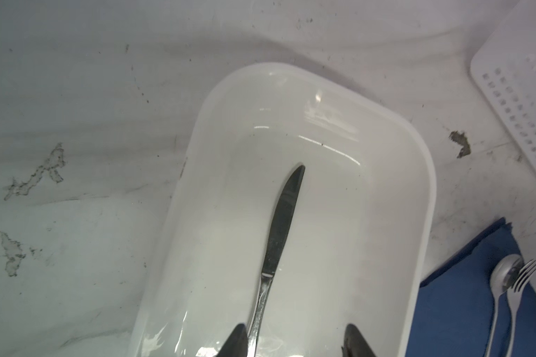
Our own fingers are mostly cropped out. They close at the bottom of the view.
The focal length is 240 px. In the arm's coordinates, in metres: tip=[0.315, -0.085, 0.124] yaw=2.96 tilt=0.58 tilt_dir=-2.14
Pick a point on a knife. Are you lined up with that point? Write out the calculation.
Knife: at (284, 211)
Going straight down, the gripper lands at: (265, 277)
Offset right in the image ~ 0.016 m
Offset up in the image ~ 0.053 m
Image right, in the arm's axes = (cos(yaw), sin(yaw)) = (cos(2.96), sin(2.96)) = (-0.984, 0.181)
Image up, in the arm's axes = (-sin(yaw), cos(yaw)) = (-0.181, -0.984)
Move = offset right * image right + offset up * image up = 0.016 * (-0.984, 0.181) + 0.053 * (-0.181, -0.984) = (-0.025, -0.049) m
Goal = tip + move = (0.315, -0.085) + (-0.025, -0.049) = (0.290, -0.134) m
Length of the move = sqrt((-0.025)**2 + (-0.049)**2) = 0.055 m
Lined up (within 0.02 m)? 0.055 >= 0.02, so no
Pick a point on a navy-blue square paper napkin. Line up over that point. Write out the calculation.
Navy-blue square paper napkin: at (455, 301)
Going straight down, the gripper lands at: (265, 277)
Offset right in the image ~ 0.200 m
Offset up in the image ~ -0.037 m
Image right, in the arm's axes = (cos(yaw), sin(yaw)) = (cos(2.96), sin(2.96)) = (-0.984, 0.181)
Image up, in the arm's axes = (-sin(yaw), cos(yaw)) = (-0.181, -0.984)
Move = offset right * image right + offset up * image up = 0.200 * (-0.984, 0.181) + (-0.037) * (-0.181, -0.984) = (-0.190, 0.073) m
Goal = tip + move = (0.315, -0.085) + (-0.190, 0.073) = (0.125, -0.012) m
Length of the move = sqrt((-0.190)**2 + 0.073**2) = 0.204 m
Lined up before the move (within 0.02 m)? 0.204 >= 0.02, so no
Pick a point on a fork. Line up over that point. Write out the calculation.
Fork: at (515, 291)
Going straight down, the gripper lands at: (265, 277)
Offset right in the image ~ 0.289 m
Offset up in the image ~ -0.033 m
Image right, in the arm's axes = (cos(yaw), sin(yaw)) = (cos(2.96), sin(2.96)) = (-0.984, 0.181)
Image up, in the arm's axes = (-sin(yaw), cos(yaw)) = (-0.181, -0.984)
Move = offset right * image right + offset up * image up = 0.289 * (-0.984, 0.181) + (-0.033) * (-0.181, -0.984) = (-0.278, 0.085) m
Goal = tip + move = (0.315, -0.085) + (-0.278, 0.085) = (0.037, 0.000) m
Length of the move = sqrt((-0.278)**2 + 0.085**2) = 0.291 m
Lined up before the move (within 0.02 m)? 0.291 >= 0.02, so no
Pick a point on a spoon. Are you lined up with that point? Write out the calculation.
Spoon: at (506, 272)
Going straight down, the gripper lands at: (265, 277)
Offset right in the image ~ 0.258 m
Offset up in the image ~ -0.009 m, ignoring height (the point only appears above the landing spot because of the viewpoint)
Image right, in the arm's axes = (cos(yaw), sin(yaw)) = (cos(2.96), sin(2.96)) = (-0.984, 0.181)
Image up, in the arm's axes = (-sin(yaw), cos(yaw)) = (-0.181, -0.984)
Move = offset right * image right + offset up * image up = 0.258 * (-0.984, 0.181) + (-0.009) * (-0.181, -0.984) = (-0.252, 0.056) m
Goal = tip + move = (0.315, -0.085) + (-0.252, 0.056) = (0.063, -0.029) m
Length of the move = sqrt((-0.252)**2 + 0.056**2) = 0.258 m
Lined up (within 0.02 m)? 0.258 >= 0.02, so no
